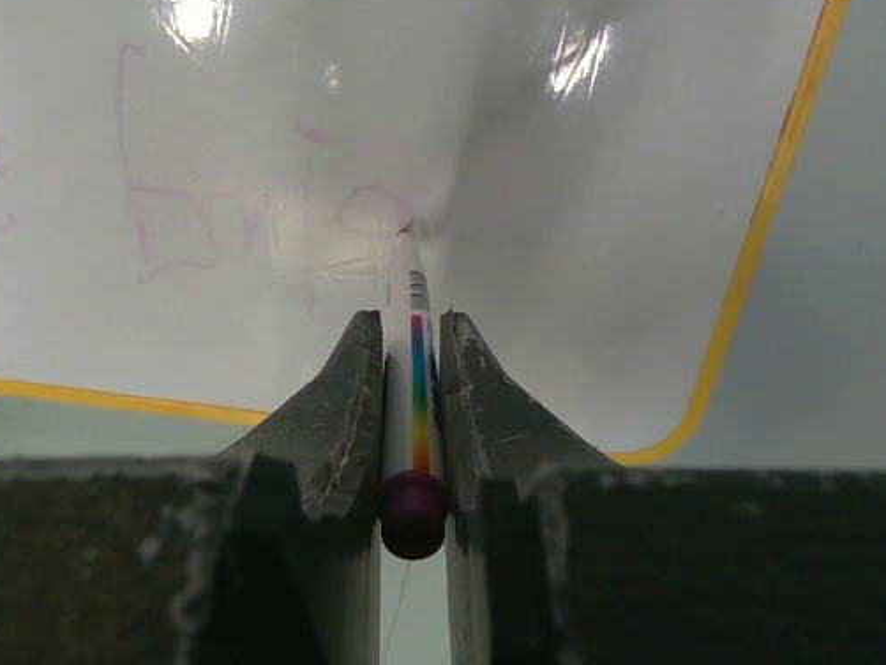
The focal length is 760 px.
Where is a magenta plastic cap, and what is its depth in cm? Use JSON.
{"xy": [415, 498], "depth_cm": 9.0}
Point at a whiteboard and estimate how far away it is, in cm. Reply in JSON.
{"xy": [92, 64], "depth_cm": 21.2}
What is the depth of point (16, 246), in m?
0.232
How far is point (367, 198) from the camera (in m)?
0.227
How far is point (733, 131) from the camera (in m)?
0.220
